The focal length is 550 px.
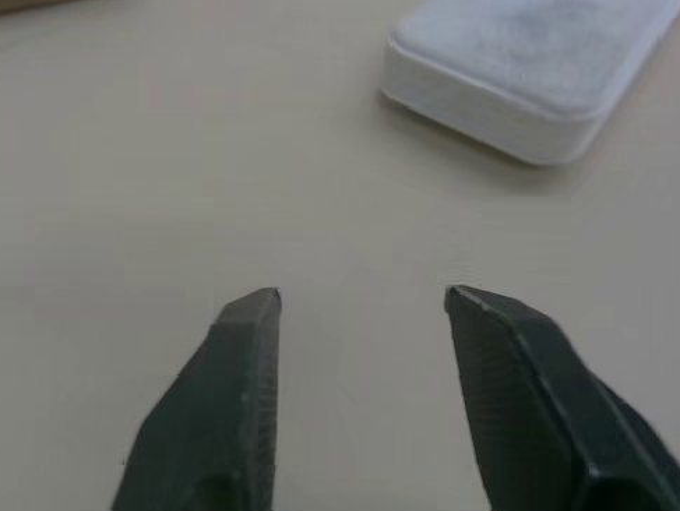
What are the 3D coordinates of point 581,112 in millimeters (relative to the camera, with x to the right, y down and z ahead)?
(79, -47, 187)

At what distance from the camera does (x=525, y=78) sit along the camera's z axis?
19.3cm

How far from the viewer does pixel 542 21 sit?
0.212m

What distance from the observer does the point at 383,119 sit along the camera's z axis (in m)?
0.233

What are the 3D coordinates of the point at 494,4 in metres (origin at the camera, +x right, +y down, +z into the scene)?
(0.059, -0.096, 0.216)

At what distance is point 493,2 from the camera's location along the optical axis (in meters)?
0.217

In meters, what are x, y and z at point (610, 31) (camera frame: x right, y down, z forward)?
(0.100, -0.083, 0.211)

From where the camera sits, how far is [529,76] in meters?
0.193

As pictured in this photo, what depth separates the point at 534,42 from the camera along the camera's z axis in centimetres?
20.4

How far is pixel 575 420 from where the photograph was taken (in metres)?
0.062

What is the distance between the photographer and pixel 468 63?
0.196m

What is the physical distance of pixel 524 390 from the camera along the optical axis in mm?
66
